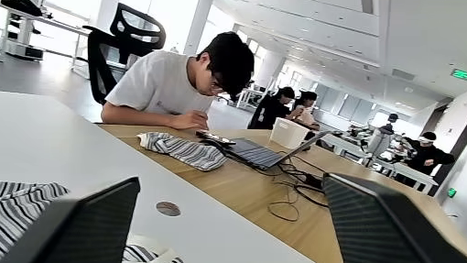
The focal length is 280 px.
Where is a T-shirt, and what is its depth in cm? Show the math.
Position in the image: (156, 85)
Endpoints: (156, 113), (168, 52)
Size in pixels = √((168 - 156)² + (113 - 52)²) = 62 px
Real size ≈ 22.1 cm
Depth = focal length · real size / size in pixels = 280 · 22.1 / 62 = 99.8 cm
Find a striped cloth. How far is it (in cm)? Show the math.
Position in the image: (202, 157)
Endpoints: (140, 139), (223, 162)
Size in pixels = √((223 - 140)² + (162 - 139)²) = 86 px
Real size ≈ 23.6 cm
Depth = focal length · real size / size in pixels = 280 · 23.6 / 86 = 76.8 cm
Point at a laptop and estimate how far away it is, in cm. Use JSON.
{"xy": [257, 156], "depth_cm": 99.4}
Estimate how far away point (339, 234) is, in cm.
9.0
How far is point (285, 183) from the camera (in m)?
0.867
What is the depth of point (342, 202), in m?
0.088
